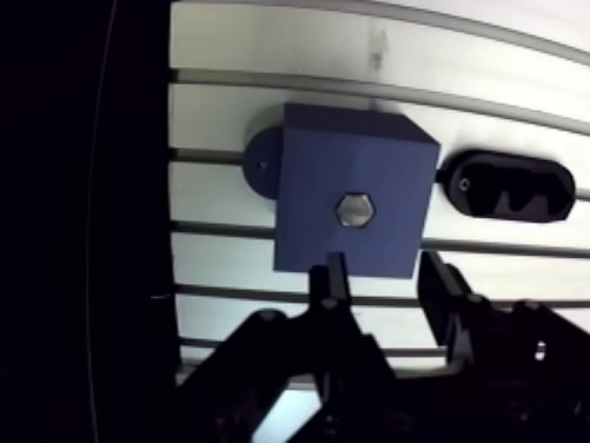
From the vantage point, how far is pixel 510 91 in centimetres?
26.0

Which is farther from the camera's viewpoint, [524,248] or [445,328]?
[524,248]

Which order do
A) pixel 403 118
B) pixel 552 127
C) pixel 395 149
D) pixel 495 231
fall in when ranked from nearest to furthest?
pixel 395 149, pixel 403 118, pixel 552 127, pixel 495 231

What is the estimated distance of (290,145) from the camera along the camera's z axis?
203mm

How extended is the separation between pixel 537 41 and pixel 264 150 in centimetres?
19.6

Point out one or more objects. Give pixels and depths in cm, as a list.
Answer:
- blue block [349,206]: 21.5 cm
- black oval holder [511,189]: 25.1 cm

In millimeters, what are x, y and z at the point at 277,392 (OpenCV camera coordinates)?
(-6, 52, 131)

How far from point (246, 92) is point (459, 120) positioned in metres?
0.134

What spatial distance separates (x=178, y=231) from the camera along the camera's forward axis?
0.301 meters

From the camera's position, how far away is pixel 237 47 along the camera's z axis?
249 mm

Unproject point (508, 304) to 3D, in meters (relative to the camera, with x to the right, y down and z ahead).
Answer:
(0.172, 0.067, 0.333)

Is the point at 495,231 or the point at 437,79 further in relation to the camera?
the point at 495,231

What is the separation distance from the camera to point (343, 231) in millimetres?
222

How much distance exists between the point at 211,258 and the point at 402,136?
16.1cm

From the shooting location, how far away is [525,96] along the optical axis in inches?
10.29

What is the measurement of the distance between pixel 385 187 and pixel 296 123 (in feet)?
0.173

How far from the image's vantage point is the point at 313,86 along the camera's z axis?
267 millimetres

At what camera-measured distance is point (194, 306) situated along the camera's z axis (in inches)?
12.80
